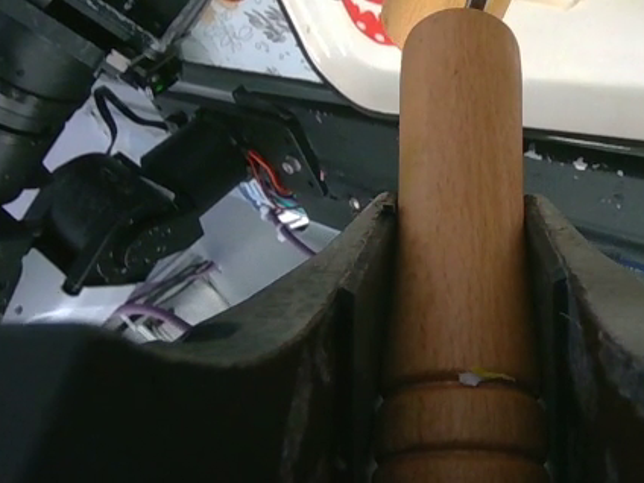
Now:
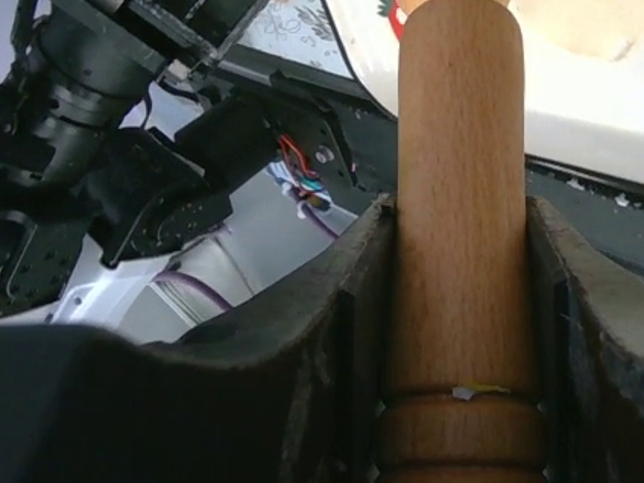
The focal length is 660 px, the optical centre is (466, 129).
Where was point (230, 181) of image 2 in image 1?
[199, 203]
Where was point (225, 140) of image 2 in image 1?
[192, 161]
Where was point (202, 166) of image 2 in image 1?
[172, 190]
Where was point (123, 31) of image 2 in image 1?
[56, 23]
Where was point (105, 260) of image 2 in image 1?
[67, 286]
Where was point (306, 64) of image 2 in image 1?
[263, 73]
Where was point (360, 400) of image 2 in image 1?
on the gripper
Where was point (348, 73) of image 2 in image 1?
[310, 69]
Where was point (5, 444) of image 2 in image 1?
on the gripper
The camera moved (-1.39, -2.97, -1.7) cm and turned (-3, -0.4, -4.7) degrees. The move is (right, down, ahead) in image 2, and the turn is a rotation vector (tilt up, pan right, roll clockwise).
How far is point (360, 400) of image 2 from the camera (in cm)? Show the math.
Match in image 1: it moves with the camera, so can't triangulate
Estimated depth: about 10.1 cm
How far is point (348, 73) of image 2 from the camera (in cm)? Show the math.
Match in image 1: (310, 69)
Lens distortion: small
Corrected for the turn = (310, 69) rotated by (3, 0.4, 4.7) degrees = (321, 22)
Shift in y = 22 - 73 = -51 px
Pixels from centre = 22 - 129 = -107 px
Depth = (focal length * move down - pixels from centre * move ahead) / shift = (660 * (-2.97) - (-107) * (-1.7)) / (-51) = (-1960.2 - 181.9) / (-51) = -2142.1 / (-51) = 42.0 cm
